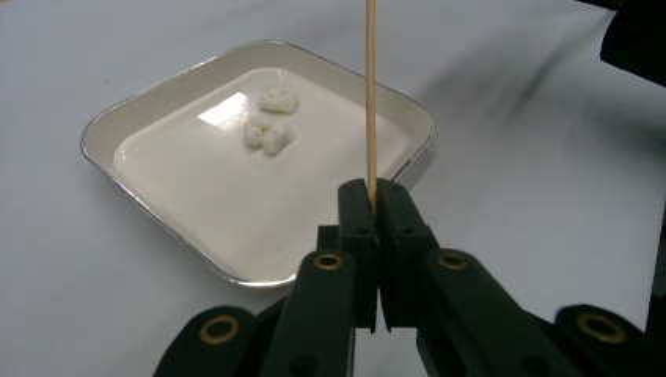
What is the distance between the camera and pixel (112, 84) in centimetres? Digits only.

23.3

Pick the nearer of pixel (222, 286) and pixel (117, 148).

pixel (222, 286)

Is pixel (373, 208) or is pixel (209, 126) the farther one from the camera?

pixel (209, 126)

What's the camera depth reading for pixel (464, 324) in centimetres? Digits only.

5.0

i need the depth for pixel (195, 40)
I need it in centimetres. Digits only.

27.8

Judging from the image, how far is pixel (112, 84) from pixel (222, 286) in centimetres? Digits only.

17.8

